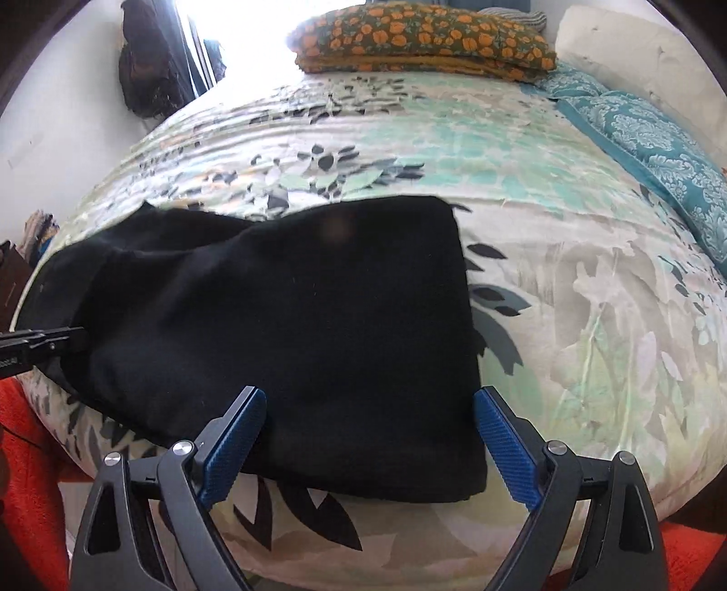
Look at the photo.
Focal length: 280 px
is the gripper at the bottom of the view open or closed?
it's open, with a wide gap between its two fingers.
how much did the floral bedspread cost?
i can't tell what it cost from a photo.
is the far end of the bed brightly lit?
yes, bright light is coming in at the back and it looks washed out there.
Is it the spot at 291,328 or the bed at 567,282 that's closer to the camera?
The spot at 291,328.
